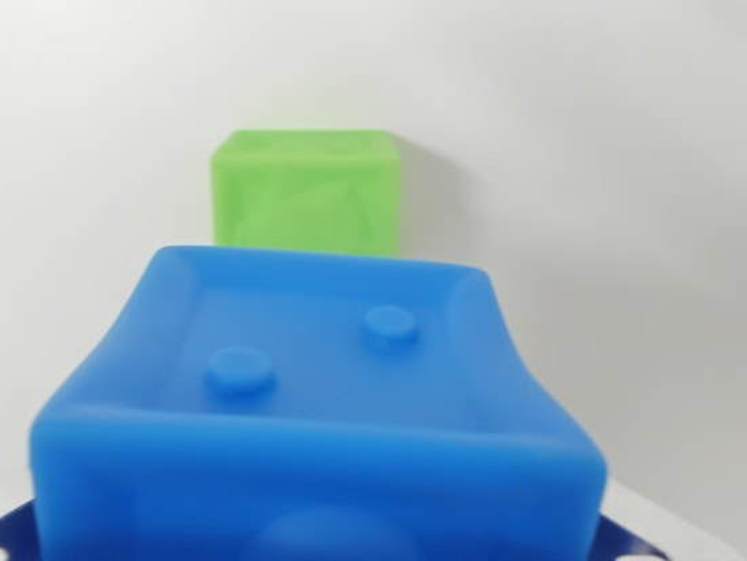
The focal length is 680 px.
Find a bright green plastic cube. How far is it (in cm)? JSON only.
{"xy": [292, 189], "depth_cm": 19.2}
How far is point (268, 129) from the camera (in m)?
0.237
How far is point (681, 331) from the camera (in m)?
0.257
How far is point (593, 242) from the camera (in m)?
0.247
